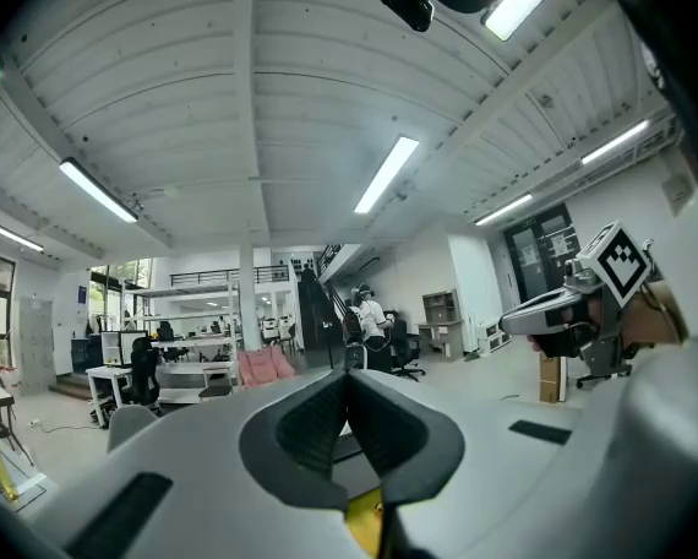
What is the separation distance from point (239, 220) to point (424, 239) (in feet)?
12.337

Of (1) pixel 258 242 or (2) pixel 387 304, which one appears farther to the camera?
(2) pixel 387 304

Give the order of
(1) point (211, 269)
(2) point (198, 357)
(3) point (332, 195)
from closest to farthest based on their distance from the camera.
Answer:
(3) point (332, 195) < (2) point (198, 357) < (1) point (211, 269)

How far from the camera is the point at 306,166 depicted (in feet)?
6.298

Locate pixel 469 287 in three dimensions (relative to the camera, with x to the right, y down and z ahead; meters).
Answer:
(2.465, 0.167, 3.431)

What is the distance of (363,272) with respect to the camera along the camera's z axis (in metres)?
6.089

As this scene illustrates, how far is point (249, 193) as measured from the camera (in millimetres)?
2144

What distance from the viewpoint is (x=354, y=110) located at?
1.313 meters

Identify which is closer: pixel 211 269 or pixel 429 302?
pixel 429 302

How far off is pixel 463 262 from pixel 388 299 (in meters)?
2.384

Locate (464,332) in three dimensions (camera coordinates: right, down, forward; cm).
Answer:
(226.7, 104.8, 324.9)

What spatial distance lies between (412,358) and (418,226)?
2.867 meters

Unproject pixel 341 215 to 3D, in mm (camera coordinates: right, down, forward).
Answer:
(-138, -1141, 3178)

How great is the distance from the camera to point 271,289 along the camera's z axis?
18.513ft

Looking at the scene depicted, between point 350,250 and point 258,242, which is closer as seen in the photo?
point 258,242

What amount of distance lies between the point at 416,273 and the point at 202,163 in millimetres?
4432

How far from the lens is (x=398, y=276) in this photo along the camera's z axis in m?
4.911

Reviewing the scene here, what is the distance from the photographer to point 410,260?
4.459 m

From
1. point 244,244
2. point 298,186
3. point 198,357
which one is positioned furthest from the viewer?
point 198,357

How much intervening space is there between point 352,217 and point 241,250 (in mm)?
2088

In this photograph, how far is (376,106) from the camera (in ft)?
4.199

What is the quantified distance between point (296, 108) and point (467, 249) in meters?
3.937

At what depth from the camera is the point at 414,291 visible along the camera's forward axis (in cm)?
445.0
